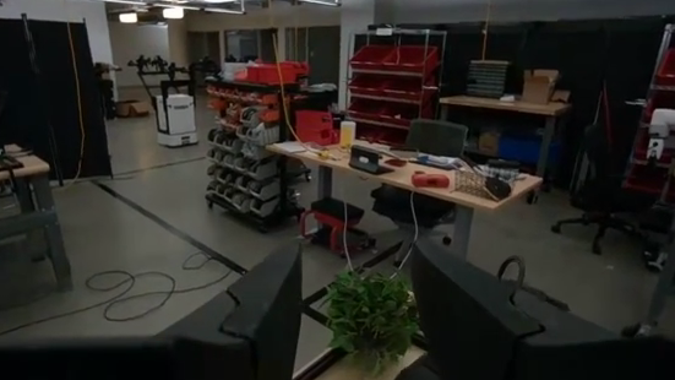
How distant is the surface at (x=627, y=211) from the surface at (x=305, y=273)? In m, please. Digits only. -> 2.82
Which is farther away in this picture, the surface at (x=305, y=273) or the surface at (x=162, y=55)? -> surface at (x=162, y=55)
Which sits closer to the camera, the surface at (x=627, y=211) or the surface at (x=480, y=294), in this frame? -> surface at (x=480, y=294)
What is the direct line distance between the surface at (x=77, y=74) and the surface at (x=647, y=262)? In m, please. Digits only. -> 5.24
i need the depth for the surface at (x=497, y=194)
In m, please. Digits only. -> 2.12
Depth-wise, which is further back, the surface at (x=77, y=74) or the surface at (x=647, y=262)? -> surface at (x=77, y=74)
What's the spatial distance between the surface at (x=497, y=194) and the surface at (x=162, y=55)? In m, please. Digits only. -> 5.33
